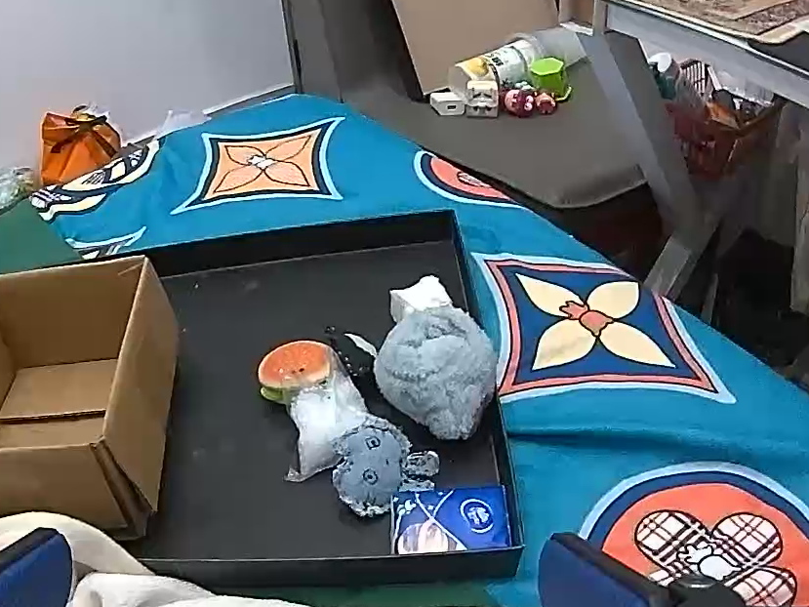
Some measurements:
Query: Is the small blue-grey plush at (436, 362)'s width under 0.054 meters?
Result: Nope
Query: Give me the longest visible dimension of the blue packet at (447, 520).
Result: About 7.1 centimeters
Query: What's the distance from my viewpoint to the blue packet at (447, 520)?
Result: About 42.8 centimeters
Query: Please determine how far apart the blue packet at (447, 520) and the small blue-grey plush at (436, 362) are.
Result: About 10.3 centimeters
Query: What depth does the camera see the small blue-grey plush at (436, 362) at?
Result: About 46.7 centimeters
